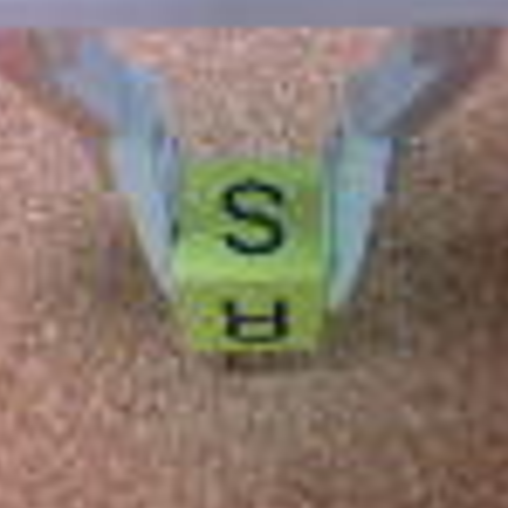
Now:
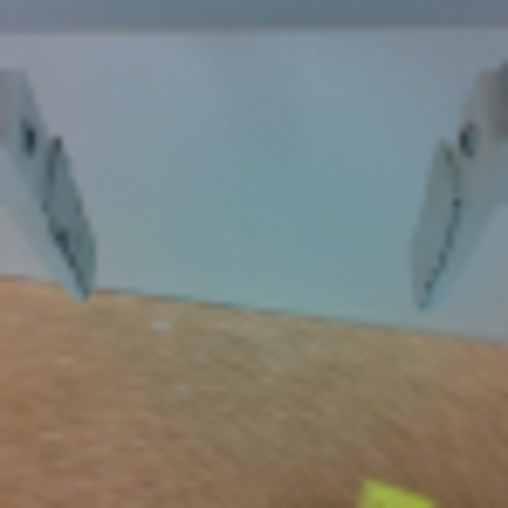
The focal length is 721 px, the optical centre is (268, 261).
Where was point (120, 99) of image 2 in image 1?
out of view
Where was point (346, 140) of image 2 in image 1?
out of view
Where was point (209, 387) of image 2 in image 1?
out of view
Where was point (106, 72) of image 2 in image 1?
out of view
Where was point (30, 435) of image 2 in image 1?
out of view
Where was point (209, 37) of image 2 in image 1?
out of view
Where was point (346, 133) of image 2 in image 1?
out of view
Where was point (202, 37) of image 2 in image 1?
out of view
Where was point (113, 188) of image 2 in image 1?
out of view
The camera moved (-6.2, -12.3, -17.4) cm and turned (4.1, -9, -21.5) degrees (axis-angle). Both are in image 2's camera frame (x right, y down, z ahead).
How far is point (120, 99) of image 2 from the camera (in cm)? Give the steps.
Match in image 1: out of view, so can't triangulate
Estimated depth ≈ 37.1 cm
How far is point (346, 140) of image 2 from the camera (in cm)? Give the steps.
Match in image 1: out of view, so can't triangulate
Estimated depth ≈ 37.0 cm
